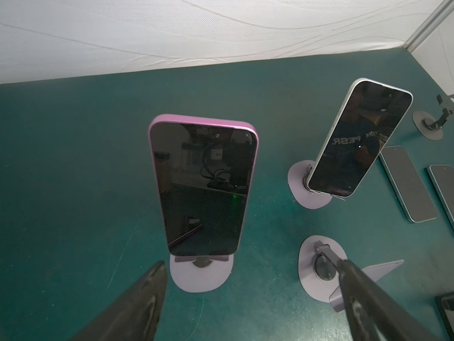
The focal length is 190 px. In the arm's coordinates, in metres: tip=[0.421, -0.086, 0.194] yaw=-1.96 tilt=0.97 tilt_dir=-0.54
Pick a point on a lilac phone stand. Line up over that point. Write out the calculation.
Lilac phone stand: at (201, 275)
Spot straight below the gripper: (223, 271)
Error right in the picture ≈ -0.029 m
Error up in the picture ≈ -0.004 m
Picture right, in the arm's axes = (cos(yaw), sin(yaw)) = (cos(-1.96), sin(-1.96)) = (-0.379, -0.925)
Picture up, in the arm's axes = (-sin(yaw), cos(yaw)) = (0.925, -0.379)
Move = error right × picture right + error up × picture up = -0.029 × (-0.379, -0.925) + (-0.004) × (0.925, -0.379) = (0.007, 0.028) m
New position = tip + move = (0.421, -0.086) + (0.007, 0.028) = (0.428, -0.058) m
Length of the move = √(0.007² + 0.028²) = 0.029 m
Lined up already (within 0.02 m)? 0.029 ≥ 0.02, so no
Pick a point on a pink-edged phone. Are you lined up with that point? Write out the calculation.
Pink-edged phone: at (202, 186)
Spot straight below the gripper: (223, 271)
Error right in the picture ≈ -0.032 m
Error up in the picture ≈ 0.054 m
Picture right, in the arm's axes = (cos(yaw), sin(yaw)) = (cos(-1.96), sin(-1.96)) = (-0.379, -0.925)
Picture up, in the arm's axes = (-sin(yaw), cos(yaw)) = (0.925, -0.379)
Move = error right × picture right + error up × picture up = -0.032 × (-0.379, -0.925) + 0.054 × (0.925, -0.379) = (0.062, 0.009) m
New position = tip + move = (0.421, -0.086) + (0.062, 0.009) = (0.483, -0.077) m
Length of the move = √(0.062² + 0.009²) = 0.063 m
Lined up (within 0.02 m)? 0.063 ≥ 0.02, so no
